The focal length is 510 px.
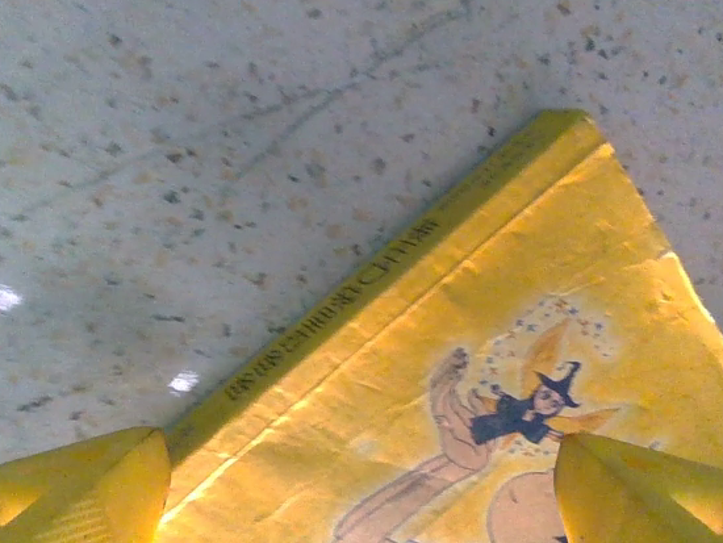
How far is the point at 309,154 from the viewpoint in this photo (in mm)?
110

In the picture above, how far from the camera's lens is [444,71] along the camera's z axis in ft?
0.367

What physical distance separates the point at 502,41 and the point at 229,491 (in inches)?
4.52

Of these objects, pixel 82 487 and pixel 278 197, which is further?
pixel 278 197

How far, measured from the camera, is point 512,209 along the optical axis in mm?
107

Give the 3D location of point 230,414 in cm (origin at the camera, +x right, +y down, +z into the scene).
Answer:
(-2.7, 3.0, 10.7)

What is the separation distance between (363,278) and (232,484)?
5.3cm

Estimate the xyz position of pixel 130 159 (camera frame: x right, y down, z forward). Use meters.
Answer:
(-0.046, -0.022, 0.101)

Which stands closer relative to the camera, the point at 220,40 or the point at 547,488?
the point at 220,40

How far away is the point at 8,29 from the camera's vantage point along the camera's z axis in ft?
0.295

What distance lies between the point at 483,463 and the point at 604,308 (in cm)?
4.6

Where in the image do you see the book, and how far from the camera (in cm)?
(459,351), 11.3 cm

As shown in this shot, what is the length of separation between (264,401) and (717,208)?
130 millimetres

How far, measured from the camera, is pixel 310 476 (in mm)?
113

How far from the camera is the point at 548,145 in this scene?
106 mm

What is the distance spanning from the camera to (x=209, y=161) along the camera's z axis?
4.13 inches

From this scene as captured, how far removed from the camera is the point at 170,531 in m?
0.108
